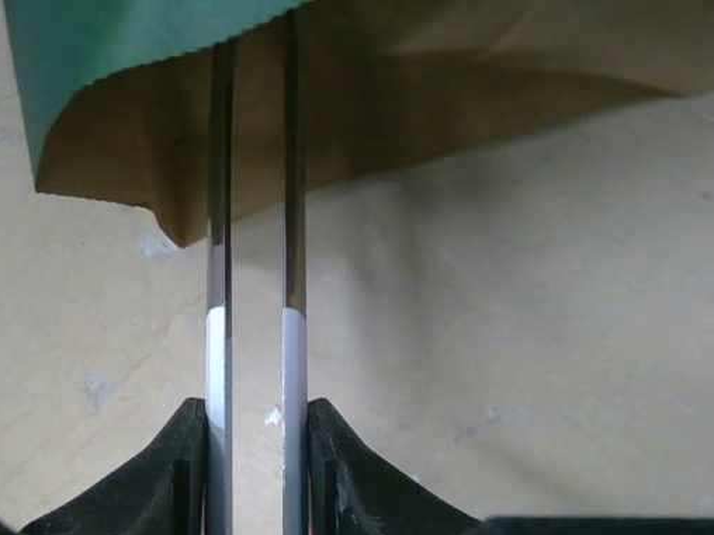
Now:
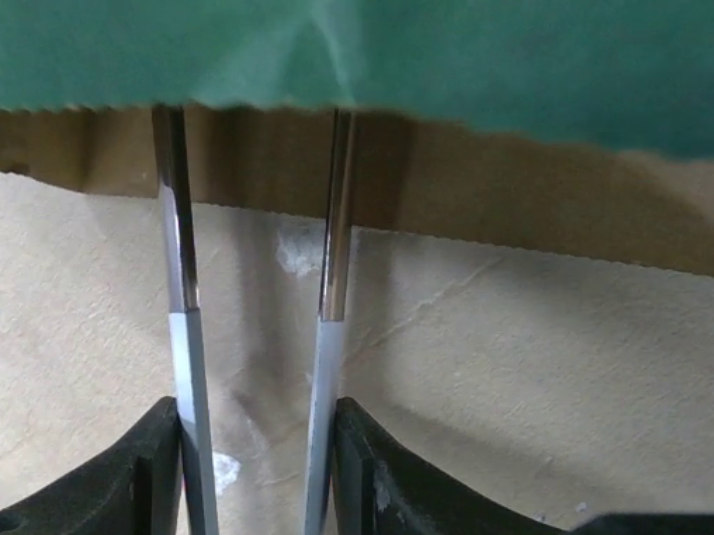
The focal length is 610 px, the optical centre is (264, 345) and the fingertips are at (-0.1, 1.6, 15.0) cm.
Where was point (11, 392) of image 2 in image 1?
out of view
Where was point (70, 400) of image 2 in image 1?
[14, 348]
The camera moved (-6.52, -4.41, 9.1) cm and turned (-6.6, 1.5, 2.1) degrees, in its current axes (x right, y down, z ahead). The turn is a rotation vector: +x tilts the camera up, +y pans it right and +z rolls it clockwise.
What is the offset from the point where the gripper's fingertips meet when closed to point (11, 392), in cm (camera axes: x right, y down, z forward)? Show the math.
In image 1: out of view, so can't triangulate
Estimated depth ≈ 19.8 cm
Right of the camera = (x - centre x) × depth / focal length = (11 - 264) × 19.8 / 610 = -8.2 cm
Down from the camera = (y - centre y) × depth / focal length = (392 - 345) × 19.8 / 610 = 1.5 cm
From the fingertips = (right, down, depth) - fingertips = (-8.2, 1.5, 19.8) - (-0.1, 1.6, 15.0) = (-8.1, -0.1, 4.8) cm
Is that point where the fingertips would close? no
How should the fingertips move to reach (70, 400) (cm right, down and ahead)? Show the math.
In image 1: (14, 348)
Lens distortion: small
Without the rotation = (14, 348) rotated by (6.6, -1.5, -2.1) degrees = (-7, 287)
Parallax in y = 287 - 400 = -113 px
Pixels from centre = 287 - 345 = -58 px
Depth = (focal length × move down - pixels from centre × move ahead) / parallax = (610 × (-4.41) - (-58) × 9.1) / (-113) = (-2690.1 - (-527.8)) / (-113) = -2162.3 / (-113) = 19.1 cm
Right of the camera = (x - centre x) × depth / focal length = (70 - 264) × 19.1 / 610 = -6.1 cm
Down from the camera = (y - centre y) × depth / focal length = (400 - 345) × 19.1 / 610 = 1.7 cm
From the fingertips = (right, down, depth) - fingertips = (-6.1, 1.7, 19.1) - (-0.1, 1.6, 15.0) = (-6.0, 0.1, 4.1) cm
Is that point where the fingertips would close? no
